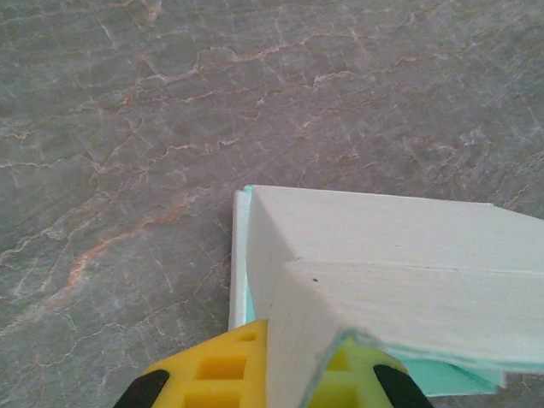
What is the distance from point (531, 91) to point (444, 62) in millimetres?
90

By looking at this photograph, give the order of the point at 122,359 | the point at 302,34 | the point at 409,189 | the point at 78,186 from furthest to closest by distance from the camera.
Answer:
the point at 302,34 → the point at 409,189 → the point at 78,186 → the point at 122,359

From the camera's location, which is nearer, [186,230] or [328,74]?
[186,230]

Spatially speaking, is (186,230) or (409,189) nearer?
(186,230)

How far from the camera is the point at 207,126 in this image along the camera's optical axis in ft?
0.787

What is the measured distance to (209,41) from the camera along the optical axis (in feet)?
0.855

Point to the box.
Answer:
(382,256)

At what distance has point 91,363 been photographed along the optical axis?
0.185 m

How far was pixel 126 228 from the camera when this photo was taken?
20.9 centimetres

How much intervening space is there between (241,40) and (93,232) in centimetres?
18.1

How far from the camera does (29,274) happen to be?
192mm

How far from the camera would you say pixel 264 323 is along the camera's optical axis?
0.084 m

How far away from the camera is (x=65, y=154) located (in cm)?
21.5

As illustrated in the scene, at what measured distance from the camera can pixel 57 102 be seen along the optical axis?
22.4 cm

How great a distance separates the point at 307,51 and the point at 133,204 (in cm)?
18.4

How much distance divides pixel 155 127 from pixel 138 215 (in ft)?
0.206

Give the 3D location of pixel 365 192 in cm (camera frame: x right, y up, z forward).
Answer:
(6.9, 0.9, 24.9)

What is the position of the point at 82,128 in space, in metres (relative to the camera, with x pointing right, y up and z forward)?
(-0.127, 0.050, 0.222)
